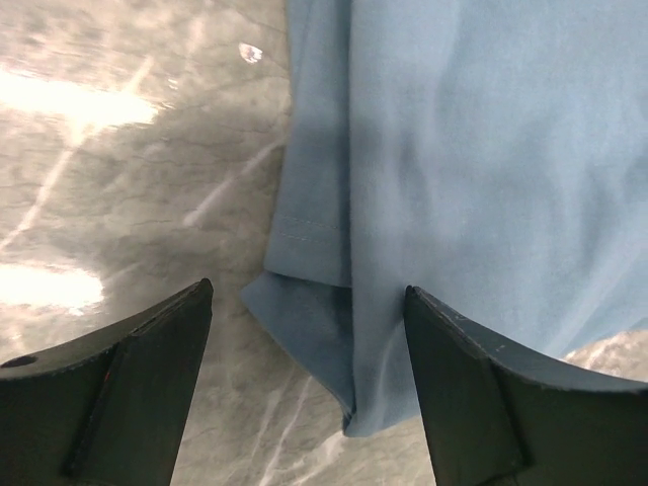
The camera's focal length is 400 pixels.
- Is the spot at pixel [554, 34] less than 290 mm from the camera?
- yes
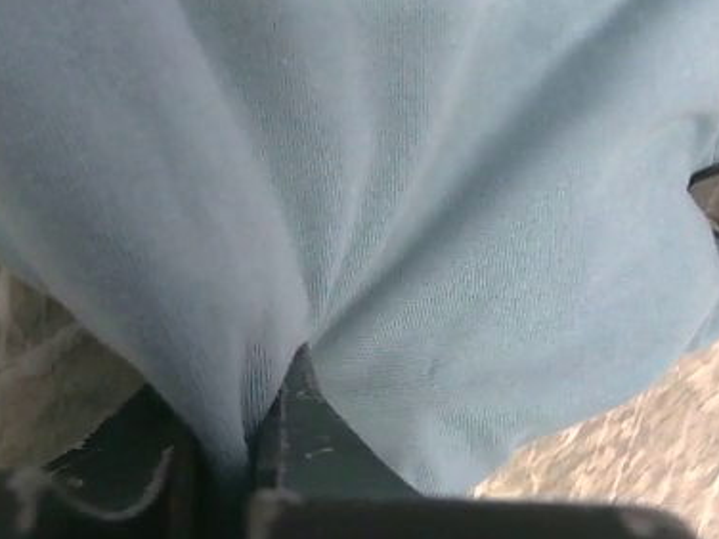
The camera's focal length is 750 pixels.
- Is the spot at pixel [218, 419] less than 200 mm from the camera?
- yes
